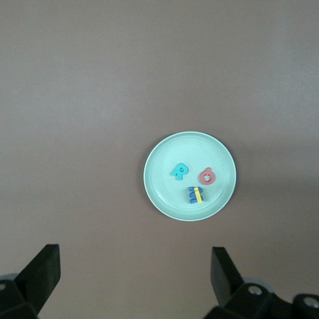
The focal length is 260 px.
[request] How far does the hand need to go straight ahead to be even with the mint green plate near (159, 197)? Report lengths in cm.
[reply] 42.0 cm
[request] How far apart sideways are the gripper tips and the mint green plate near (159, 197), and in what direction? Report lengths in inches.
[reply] 1.1 in right
